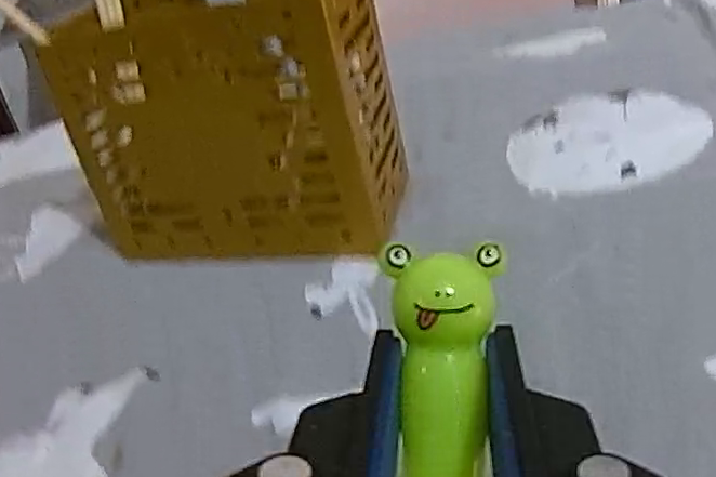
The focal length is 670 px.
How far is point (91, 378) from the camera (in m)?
0.259
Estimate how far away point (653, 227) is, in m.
0.285
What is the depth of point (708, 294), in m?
0.246
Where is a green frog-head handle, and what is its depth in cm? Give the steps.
Position in the image: (446, 304)
Opposite edges: (393, 296), (493, 296)
Apparent span = 493 − 393 = 100 px
Actual span ≈ 1.8 cm
Depth = focal length × actual span ÷ apparent span = 670 × 1.8 ÷ 100 = 12.1 cm
